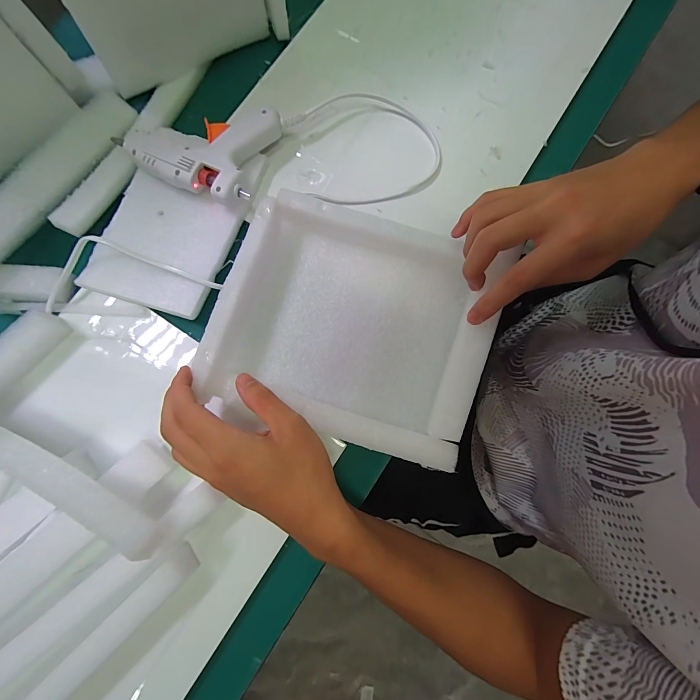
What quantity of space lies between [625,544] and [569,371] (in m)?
0.12

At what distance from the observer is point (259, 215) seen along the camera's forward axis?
272mm

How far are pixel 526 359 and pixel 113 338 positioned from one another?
15.59 inches

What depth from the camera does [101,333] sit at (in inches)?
12.47

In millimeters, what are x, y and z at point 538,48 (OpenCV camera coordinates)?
(211, -338, 371)

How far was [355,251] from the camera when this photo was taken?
305 millimetres

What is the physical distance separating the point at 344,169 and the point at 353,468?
0.992ft

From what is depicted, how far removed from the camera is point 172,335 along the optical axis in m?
0.32

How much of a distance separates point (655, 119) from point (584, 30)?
2.213ft

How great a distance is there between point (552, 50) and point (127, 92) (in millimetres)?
468

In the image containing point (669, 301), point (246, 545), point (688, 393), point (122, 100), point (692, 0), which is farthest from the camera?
point (692, 0)

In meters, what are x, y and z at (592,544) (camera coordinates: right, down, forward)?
(0.180, 0.145, 0.246)

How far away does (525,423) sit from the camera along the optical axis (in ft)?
1.16

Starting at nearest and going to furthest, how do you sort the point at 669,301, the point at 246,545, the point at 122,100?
the point at 669,301 → the point at 246,545 → the point at 122,100

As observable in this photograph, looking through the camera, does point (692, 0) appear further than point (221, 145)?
Yes

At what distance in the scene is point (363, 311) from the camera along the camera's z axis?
0.983 ft

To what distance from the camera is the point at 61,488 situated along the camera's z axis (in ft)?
0.75

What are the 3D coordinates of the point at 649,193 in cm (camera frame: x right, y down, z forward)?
(18.8, -9.8, 20.8)

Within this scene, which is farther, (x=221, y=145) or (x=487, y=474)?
(x=487, y=474)

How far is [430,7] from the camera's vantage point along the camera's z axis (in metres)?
0.38

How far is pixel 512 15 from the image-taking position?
0.38 m

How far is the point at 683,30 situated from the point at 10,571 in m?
1.35

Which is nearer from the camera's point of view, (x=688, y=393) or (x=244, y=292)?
(x=688, y=393)
